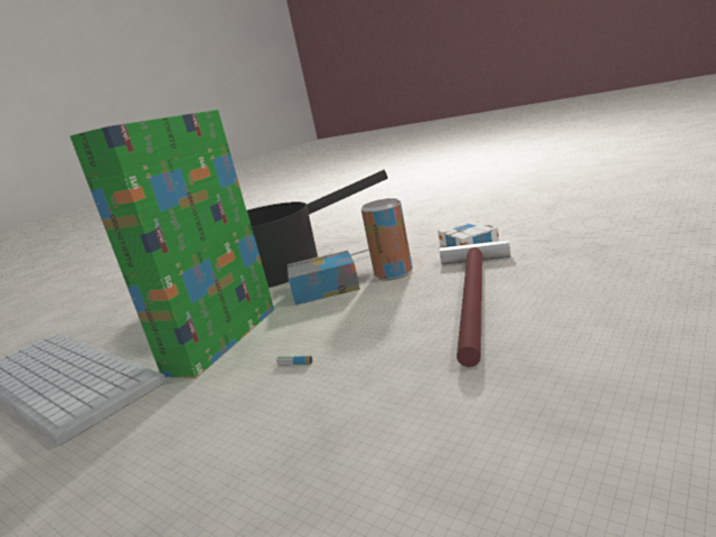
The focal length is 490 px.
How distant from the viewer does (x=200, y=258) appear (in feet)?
2.06

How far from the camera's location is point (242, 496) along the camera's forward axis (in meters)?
0.40

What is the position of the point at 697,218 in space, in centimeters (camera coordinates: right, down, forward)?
(53.7, -7.9, 77.7)

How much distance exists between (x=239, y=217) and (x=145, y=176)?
170 mm

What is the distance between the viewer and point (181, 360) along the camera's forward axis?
23.88 inches

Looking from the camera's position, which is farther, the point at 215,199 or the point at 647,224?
the point at 647,224

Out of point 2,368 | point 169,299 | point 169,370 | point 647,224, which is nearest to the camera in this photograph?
point 169,299

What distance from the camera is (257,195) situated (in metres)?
2.03

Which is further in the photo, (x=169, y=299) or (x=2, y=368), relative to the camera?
(x=2, y=368)

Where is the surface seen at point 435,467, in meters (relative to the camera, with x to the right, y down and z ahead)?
(0.061, 0.157, 0.387)

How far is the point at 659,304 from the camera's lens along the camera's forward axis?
551mm

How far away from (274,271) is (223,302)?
0.22 metres

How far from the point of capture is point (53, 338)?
809 millimetres

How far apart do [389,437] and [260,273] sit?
386 millimetres

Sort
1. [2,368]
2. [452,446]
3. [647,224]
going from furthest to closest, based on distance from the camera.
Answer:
[647,224] > [2,368] > [452,446]

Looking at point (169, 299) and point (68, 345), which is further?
point (68, 345)

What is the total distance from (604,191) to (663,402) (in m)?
0.73

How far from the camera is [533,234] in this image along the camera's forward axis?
0.87 m

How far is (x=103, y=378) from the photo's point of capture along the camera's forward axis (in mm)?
625

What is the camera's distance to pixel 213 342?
0.64 m

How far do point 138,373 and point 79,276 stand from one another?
2.621ft

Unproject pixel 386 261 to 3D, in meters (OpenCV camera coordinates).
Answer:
(0.045, -0.012, 0.781)

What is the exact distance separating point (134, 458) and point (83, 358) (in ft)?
0.94
